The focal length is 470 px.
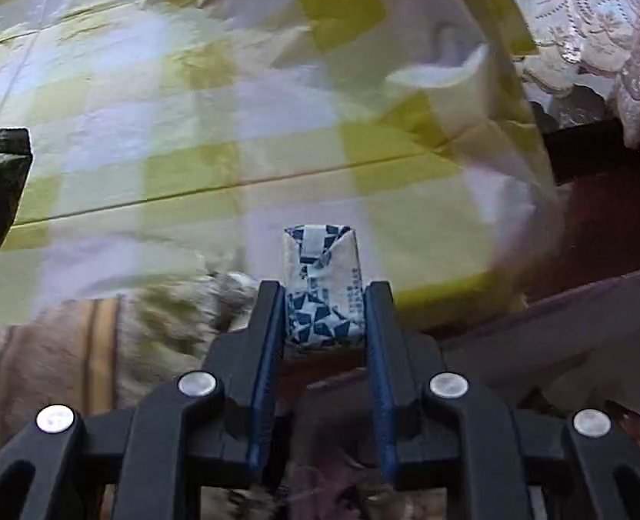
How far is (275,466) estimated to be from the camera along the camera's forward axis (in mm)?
190

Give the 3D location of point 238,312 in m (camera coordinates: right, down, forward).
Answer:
(-0.033, 0.022, 0.190)

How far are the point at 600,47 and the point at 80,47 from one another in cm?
111.2

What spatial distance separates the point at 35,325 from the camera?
151 mm

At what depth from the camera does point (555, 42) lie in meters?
0.873

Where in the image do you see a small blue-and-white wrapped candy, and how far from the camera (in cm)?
(322, 283), 12.3 cm

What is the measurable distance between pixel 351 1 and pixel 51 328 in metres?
0.253

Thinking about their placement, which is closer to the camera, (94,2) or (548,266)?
(548,266)

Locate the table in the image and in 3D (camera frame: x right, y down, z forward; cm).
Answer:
(181, 65), at (-10.0, -13.6, 30.6)

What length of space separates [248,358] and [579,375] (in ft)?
0.971

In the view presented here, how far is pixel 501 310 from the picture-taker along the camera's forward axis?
8.67 inches

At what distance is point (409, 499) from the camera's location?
24.1 centimetres

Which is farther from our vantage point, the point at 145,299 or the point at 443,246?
the point at 443,246

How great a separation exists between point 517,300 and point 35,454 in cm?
21.8

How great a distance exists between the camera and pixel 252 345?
0.322ft

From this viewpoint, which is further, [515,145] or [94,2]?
[94,2]

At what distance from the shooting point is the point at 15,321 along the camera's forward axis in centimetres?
20.2

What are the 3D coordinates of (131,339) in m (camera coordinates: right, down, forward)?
(-0.066, 0.030, 0.156)

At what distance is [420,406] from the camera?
8.2 cm
